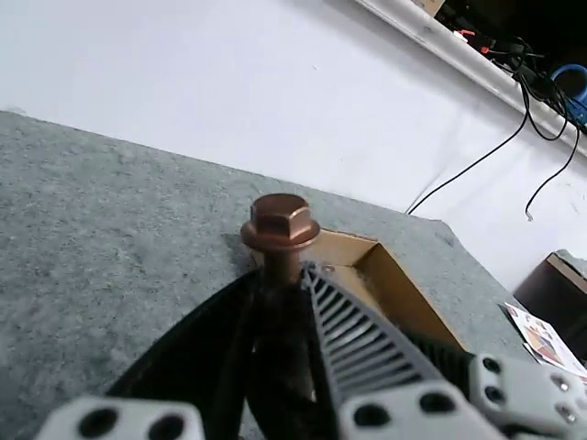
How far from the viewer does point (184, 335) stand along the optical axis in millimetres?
100

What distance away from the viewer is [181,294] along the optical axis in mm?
302

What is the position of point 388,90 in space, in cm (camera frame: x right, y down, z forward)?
(12.7, -17.6, 55.0)

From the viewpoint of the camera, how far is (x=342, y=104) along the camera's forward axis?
1.750ft

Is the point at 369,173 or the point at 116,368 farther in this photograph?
the point at 369,173

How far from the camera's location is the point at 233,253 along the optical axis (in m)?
0.376

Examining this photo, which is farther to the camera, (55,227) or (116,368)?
(55,227)

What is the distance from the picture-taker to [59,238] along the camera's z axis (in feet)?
0.950

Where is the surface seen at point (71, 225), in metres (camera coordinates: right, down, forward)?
(-0.162, 0.002, 0.305)

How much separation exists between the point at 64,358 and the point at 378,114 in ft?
1.560

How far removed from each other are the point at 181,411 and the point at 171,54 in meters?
0.404

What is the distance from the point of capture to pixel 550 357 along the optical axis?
1.730 ft

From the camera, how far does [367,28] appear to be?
0.484m

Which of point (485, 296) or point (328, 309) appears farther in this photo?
point (485, 296)

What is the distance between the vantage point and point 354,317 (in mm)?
104

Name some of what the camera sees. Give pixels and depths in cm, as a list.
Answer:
- white ledge (431, 31): 50.7 cm
- dark box (561, 285): 115.3 cm
- printed card (541, 340): 55.9 cm

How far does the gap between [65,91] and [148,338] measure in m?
0.268

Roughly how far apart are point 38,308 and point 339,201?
44.0 centimetres
